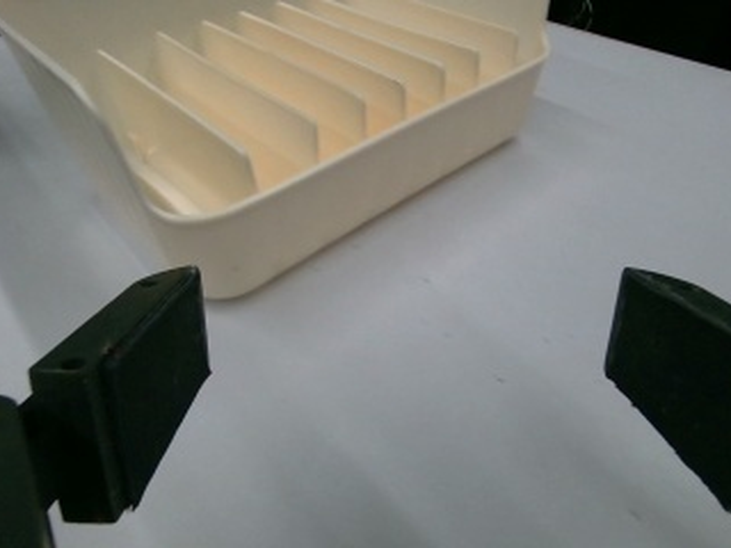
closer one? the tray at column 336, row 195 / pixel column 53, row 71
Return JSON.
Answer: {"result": "pixel column 53, row 71"}
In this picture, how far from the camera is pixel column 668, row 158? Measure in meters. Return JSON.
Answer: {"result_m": 0.28}
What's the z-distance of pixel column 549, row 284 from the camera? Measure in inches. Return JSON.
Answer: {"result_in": 8}
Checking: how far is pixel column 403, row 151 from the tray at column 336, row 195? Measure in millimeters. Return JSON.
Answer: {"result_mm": 37}
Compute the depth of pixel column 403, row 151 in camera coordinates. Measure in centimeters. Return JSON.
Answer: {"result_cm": 21}
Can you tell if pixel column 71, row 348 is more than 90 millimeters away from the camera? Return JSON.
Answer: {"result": false}
